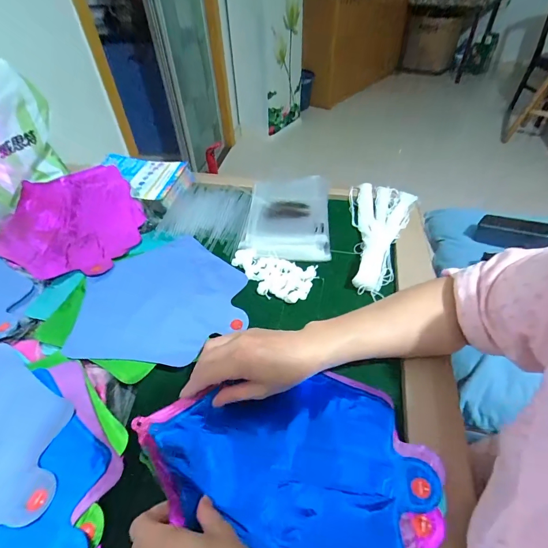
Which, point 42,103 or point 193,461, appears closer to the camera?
point 193,461

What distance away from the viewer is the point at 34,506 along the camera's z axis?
28.0 cm

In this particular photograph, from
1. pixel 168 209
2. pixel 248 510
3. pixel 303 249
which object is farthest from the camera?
pixel 168 209

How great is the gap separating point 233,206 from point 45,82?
4.523ft

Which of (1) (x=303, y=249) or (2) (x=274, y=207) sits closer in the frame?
(1) (x=303, y=249)

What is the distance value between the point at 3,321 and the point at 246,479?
1.267 feet

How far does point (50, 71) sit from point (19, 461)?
161.6 centimetres

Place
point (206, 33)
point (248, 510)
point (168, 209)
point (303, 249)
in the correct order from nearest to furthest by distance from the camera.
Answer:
point (248, 510) < point (303, 249) < point (168, 209) < point (206, 33)

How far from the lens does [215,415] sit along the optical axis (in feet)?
1.156

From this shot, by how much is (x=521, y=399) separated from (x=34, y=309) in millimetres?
747

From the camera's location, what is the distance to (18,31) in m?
1.227

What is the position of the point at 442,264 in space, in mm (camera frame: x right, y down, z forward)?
(377, -21, 734)

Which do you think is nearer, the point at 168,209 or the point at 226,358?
the point at 226,358

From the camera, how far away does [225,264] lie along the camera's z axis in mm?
494

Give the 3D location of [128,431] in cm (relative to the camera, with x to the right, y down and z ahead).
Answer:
(-14.6, 15.9, 33.1)

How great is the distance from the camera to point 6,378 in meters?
0.378

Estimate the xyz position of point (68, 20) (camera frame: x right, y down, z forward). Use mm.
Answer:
(-731, -903, 1170)

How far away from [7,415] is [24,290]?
0.207m

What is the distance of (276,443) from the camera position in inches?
13.20

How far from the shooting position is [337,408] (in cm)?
35.7

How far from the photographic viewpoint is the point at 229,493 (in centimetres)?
30.6

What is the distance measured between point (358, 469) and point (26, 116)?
77.5cm

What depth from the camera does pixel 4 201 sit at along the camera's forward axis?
626 mm
